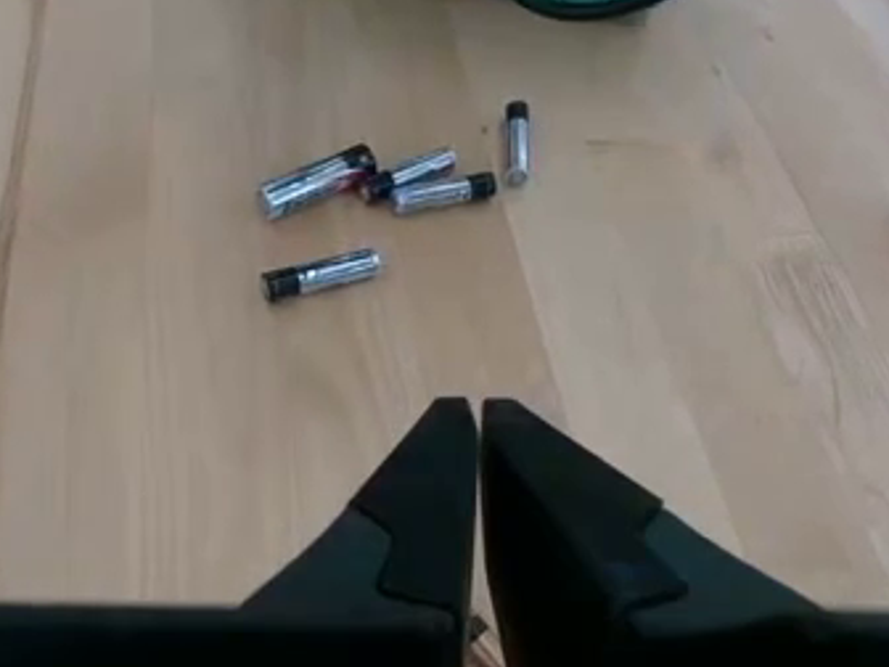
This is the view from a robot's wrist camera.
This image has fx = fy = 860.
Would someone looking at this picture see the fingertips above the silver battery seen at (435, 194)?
no

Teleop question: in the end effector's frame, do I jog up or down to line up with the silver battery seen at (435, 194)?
down

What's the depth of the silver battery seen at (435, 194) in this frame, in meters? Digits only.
0.341

